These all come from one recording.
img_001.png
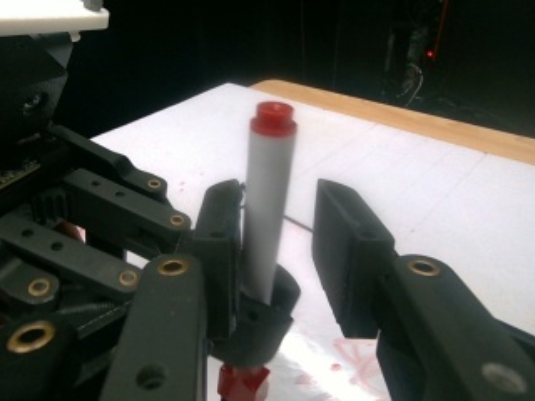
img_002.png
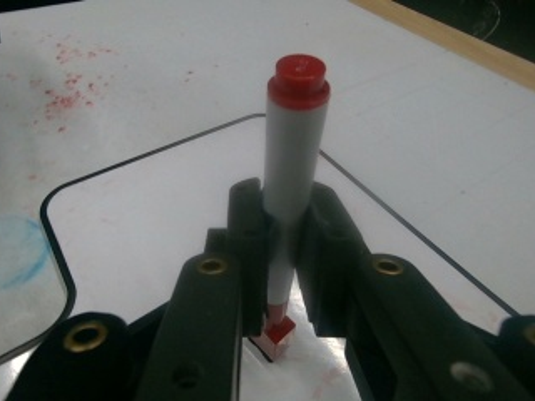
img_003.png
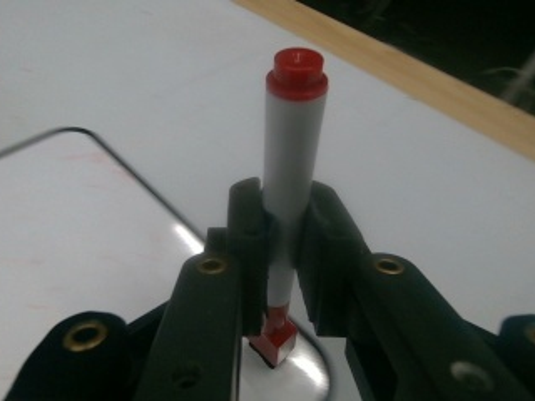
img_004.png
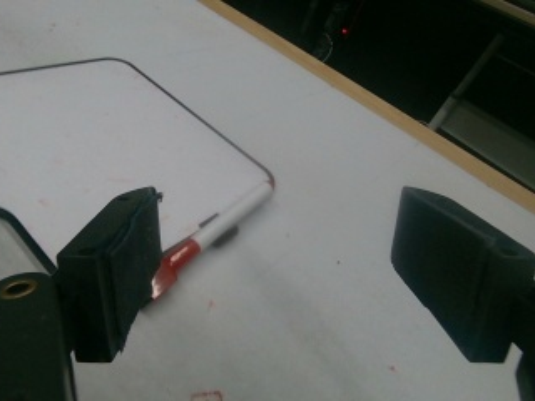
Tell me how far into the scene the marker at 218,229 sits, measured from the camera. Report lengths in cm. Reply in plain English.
The marker at 218,229 has a depth from the camera of 21.3cm.
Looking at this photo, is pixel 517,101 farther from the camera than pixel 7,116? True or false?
True.
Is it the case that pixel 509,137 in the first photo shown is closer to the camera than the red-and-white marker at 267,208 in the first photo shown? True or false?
False.
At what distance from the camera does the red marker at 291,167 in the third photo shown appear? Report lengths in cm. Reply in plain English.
The camera is separated from the red marker at 291,167 in the third photo shown by 7.9cm.
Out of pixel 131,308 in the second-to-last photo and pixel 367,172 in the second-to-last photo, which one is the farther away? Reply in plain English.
Of pixel 131,308 in the second-to-last photo and pixel 367,172 in the second-to-last photo, the one with the larger depth is pixel 367,172 in the second-to-last photo.
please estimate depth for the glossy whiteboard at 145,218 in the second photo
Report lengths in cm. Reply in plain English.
Relative to the camera, the glossy whiteboard at 145,218 in the second photo sits at a depth of 18.7cm.
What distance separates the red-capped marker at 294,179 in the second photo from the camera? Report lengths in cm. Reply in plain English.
The red-capped marker at 294,179 in the second photo appears at a camera distance of 8.1cm.
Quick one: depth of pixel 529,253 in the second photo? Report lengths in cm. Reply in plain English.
The range from the camera to pixel 529,253 in the second photo is 19.6cm.
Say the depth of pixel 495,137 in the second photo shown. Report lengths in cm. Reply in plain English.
The distance between the lens and pixel 495,137 in the second photo shown is 26.4cm.
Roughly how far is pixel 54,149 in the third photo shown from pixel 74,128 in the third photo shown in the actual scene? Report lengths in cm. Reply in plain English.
The distance from pixel 54,149 in the third photo shown to pixel 74,128 in the third photo shown is 2.1cm.
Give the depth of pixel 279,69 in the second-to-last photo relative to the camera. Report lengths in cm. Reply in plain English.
The distance from the camera to pixel 279,69 in the second-to-last photo is 6.7cm.
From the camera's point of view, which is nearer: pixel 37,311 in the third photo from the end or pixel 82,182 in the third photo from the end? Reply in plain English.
Of the two, pixel 37,311 in the third photo from the end and pixel 82,182 in the third photo from the end, the one nearest the camera is pixel 37,311 in the third photo from the end.
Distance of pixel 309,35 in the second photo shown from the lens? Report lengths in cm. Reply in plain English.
The estimated depth of pixel 309,35 in the second photo shown from the camera is 35.3cm.
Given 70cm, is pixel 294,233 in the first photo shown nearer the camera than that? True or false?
True.
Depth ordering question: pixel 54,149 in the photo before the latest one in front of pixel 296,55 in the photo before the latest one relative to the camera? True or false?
False.
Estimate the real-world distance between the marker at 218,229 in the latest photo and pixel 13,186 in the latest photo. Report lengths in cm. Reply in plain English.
A straight line from the marker at 218,229 in the latest photo to pixel 13,186 in the latest photo would be 11.8cm long.
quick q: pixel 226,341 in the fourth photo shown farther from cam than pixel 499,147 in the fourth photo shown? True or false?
False.
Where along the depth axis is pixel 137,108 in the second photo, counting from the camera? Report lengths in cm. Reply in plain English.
Pixel 137,108 in the second photo appears at a camera distance of 25.6cm.
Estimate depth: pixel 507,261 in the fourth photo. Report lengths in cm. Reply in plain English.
The range from the camera to pixel 507,261 in the fourth photo is 6.8cm.
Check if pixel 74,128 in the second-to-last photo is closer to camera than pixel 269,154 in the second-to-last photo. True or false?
False.
